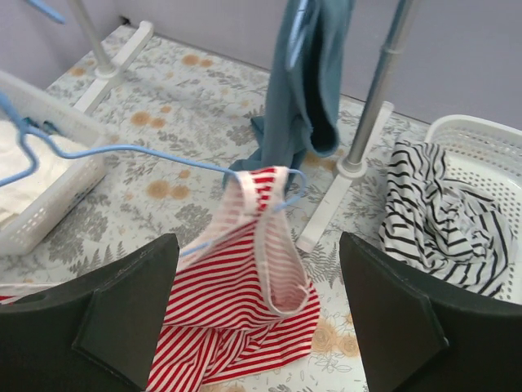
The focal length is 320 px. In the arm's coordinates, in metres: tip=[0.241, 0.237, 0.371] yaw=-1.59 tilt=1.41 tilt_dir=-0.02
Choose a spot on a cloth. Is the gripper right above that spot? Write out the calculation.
Cloth: at (296, 126)
Spot straight below the gripper: (263, 338)
Offset right in the image ≈ 0.043 m
Offset up in the image ≈ 0.220 m
Image right, in the arm's axes = (cos(yaw), sin(yaw)) = (cos(-1.59), sin(-1.59)) = (-0.019, -1.000)
Image up, in the arm's axes = (-sin(yaw), cos(yaw)) = (1.000, -0.019)
Move = offset right · image right + offset up · image up = 0.043 · (-0.019, -1.000) + 0.220 · (1.000, -0.019) = (0.219, -0.047) m
New position = tip + move = (0.241, 0.237) + (0.219, -0.047) = (0.460, 0.190) m
Distance to move = √(0.219² + (-0.047)²) = 0.224 m
Lined up (within 0.02 m)? 0.224 ≥ 0.02, so no
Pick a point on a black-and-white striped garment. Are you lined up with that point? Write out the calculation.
Black-and-white striped garment: at (444, 228)
Spot straight below the gripper: (263, 338)
Offset right in the image ≈ 0.278 m
Offset up in the image ≈ 0.151 m
Image right, in the arm's axes = (cos(yaw), sin(yaw)) = (cos(-1.59), sin(-1.59)) = (-0.019, -1.000)
Image up, in the arm's axes = (-sin(yaw), cos(yaw)) = (1.000, -0.019)
Move = offset right · image right + offset up · image up = 0.278 · (-0.019, -1.000) + 0.151 · (1.000, -0.019) = (0.146, -0.281) m
New position = tip + move = (0.241, 0.237) + (0.146, -0.281) = (0.387, -0.044) m
Distance to move = √(0.146² + (-0.281)²) = 0.317 m
Lined up (within 0.02 m)? 0.317 ≥ 0.02, so no
